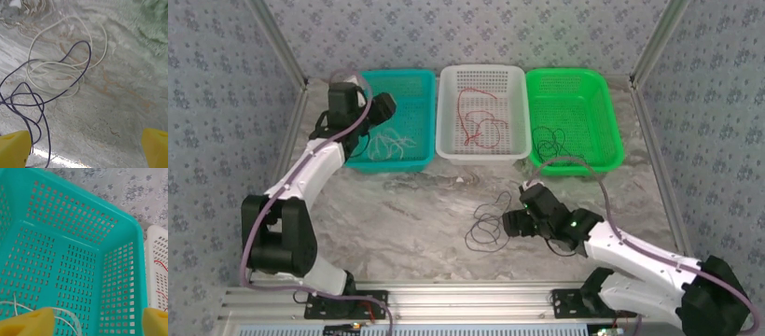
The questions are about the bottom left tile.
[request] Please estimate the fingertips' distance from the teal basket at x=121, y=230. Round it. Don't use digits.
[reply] twenty-five centimetres
